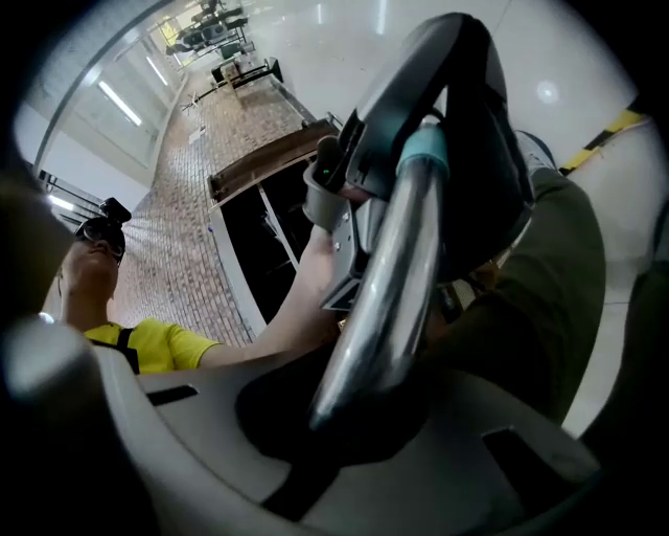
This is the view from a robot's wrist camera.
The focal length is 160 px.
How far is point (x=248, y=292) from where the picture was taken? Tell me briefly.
The z-distance from the camera to point (x=248, y=292) is 613 mm.
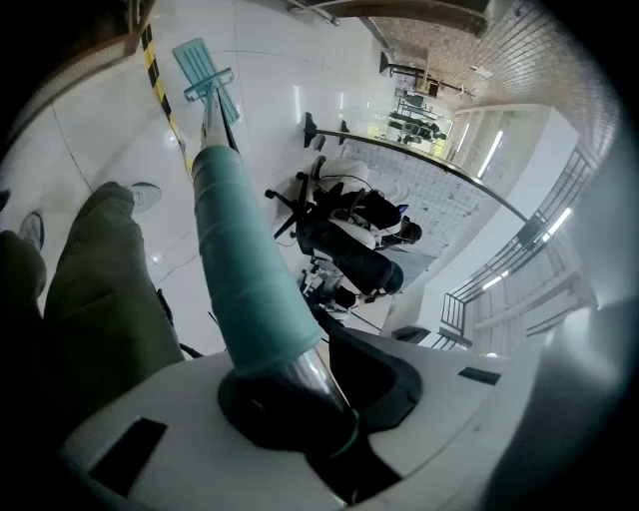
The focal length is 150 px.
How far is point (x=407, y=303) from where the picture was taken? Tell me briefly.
The z-distance from the camera to point (x=407, y=303) is 3270 mm.
